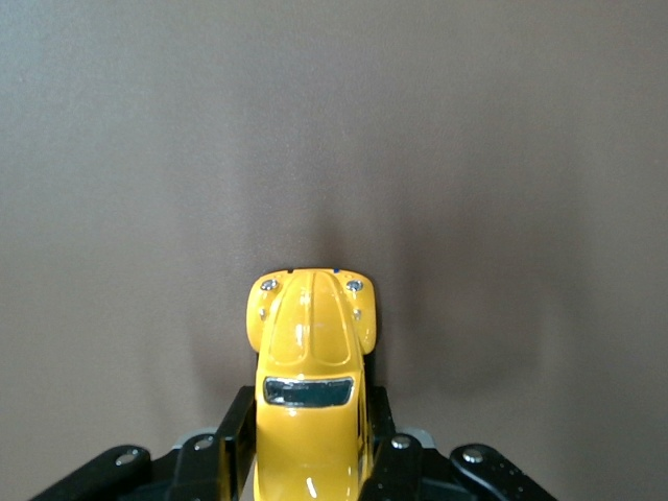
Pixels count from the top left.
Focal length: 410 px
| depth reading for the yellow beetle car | 13 cm |
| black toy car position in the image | Not in frame |
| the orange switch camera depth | Can't see any orange switch |
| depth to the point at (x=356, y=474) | 13 cm |
